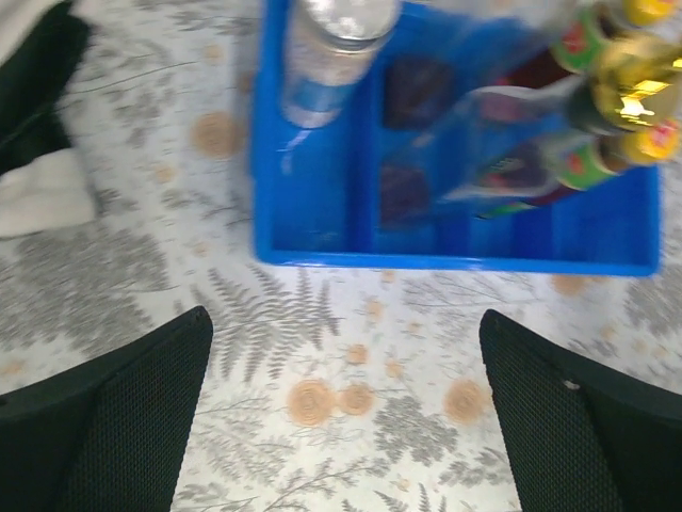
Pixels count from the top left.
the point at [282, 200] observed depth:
38.9 cm.
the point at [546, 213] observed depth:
40.1 cm.
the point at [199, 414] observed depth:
36.9 cm.
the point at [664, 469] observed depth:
6.2 cm.
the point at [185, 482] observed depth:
36.4 cm.
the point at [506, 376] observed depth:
12.5 cm.
